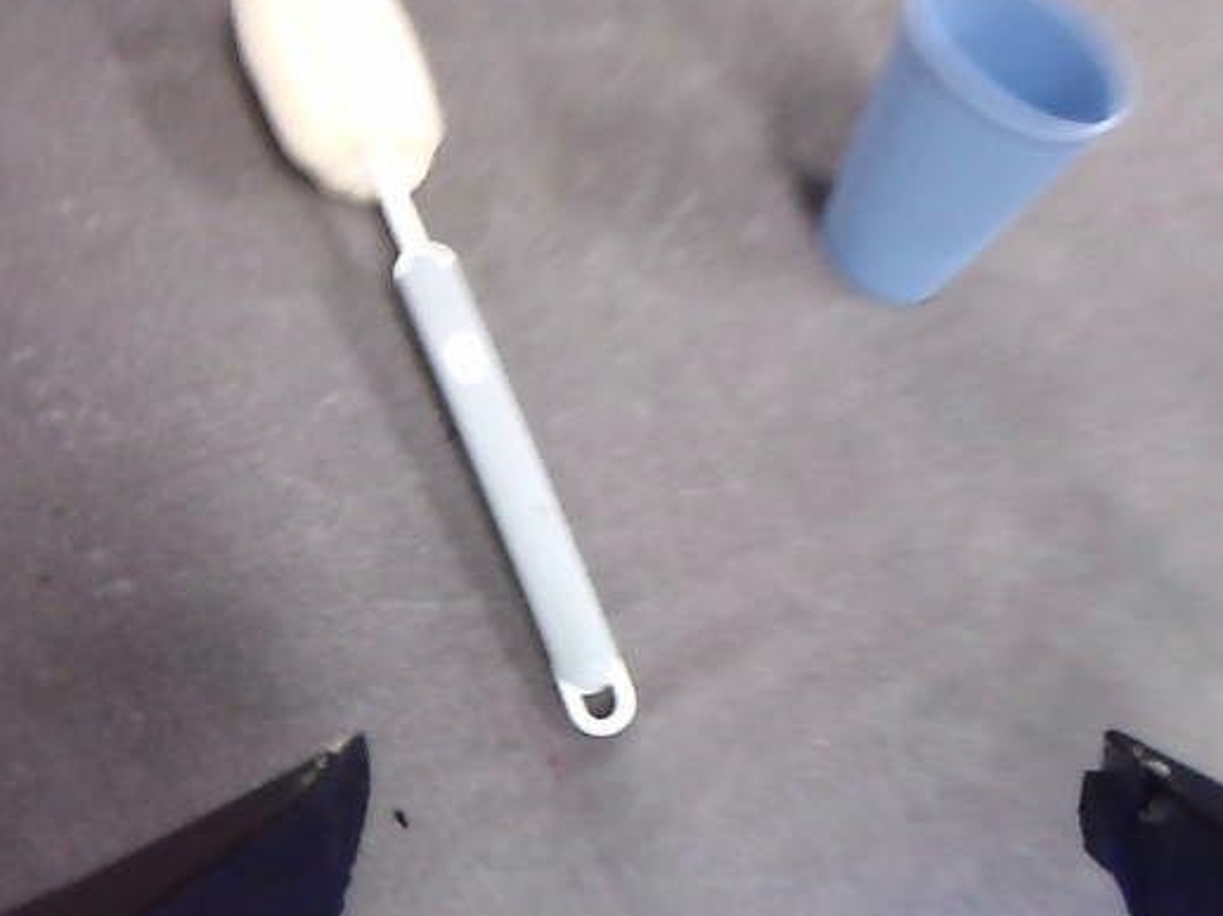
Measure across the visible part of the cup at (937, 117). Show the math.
Physical size: about 6.9 cm
Edges: (887, 64), (1022, 207)
Size in pixels = sqrt((1022 - 887)^2 + (207 - 64)^2) = 197 px
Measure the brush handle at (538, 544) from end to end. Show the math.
Physical size: about 16.8 cm
Edges: (418, 245), (614, 733)
Size in pixels = sqrt((614 - 418)^2 + (733 - 245)^2) = 526 px
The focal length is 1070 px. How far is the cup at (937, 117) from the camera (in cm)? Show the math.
Distance = focal length * physical size / size in pixels = 1070 * 6.9 / 197 = 37.5 cm
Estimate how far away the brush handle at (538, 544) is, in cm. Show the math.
Distance = focal length * physical size / size in pixels = 1070 * 16.8 / 526 = 34.2 cm
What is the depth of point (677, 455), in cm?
37.1
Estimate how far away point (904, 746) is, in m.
0.348
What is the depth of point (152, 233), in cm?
34.2
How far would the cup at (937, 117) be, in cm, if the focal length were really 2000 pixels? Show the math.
Distance = focal length * physical size / size in pixels = 2000 * 6.9 / 197 = 70.1 cm
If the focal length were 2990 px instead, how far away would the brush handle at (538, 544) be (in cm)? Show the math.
Distance = focal length * physical size / size in pixels = 2990 * 16.8 / 526 = 95.5 cm
